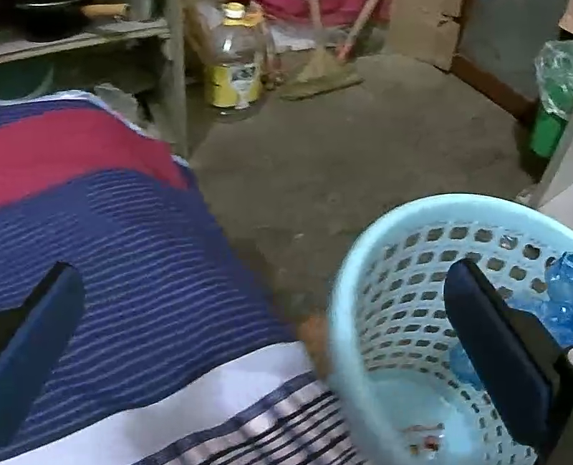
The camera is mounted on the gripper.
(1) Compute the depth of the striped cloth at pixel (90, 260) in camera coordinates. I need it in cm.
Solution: About 24.7 cm.
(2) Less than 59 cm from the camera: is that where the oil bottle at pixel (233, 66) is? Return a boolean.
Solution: False
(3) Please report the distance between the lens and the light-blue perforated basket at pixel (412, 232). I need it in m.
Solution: About 0.310 m.
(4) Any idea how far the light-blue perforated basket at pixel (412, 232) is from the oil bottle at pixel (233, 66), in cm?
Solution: About 97.4 cm.
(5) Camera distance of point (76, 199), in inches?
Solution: About 10.9 in.
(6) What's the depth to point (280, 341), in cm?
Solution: About 23.5 cm.
